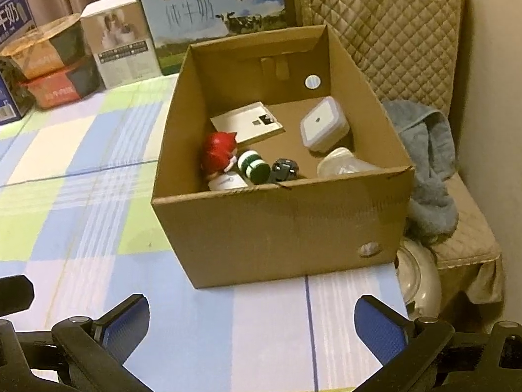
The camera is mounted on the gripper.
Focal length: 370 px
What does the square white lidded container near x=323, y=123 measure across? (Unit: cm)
roughly 6.9 centimeters

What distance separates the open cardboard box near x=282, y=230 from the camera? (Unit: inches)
It's 12.2 inches away.

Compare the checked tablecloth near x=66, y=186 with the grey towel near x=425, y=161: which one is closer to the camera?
The checked tablecloth.

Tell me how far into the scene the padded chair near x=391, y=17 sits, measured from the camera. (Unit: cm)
It's about 73.3 centimeters away.

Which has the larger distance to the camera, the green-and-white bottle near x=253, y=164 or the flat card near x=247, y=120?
The flat card, it's more distant.

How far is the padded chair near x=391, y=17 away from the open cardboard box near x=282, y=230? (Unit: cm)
~69.8 centimeters

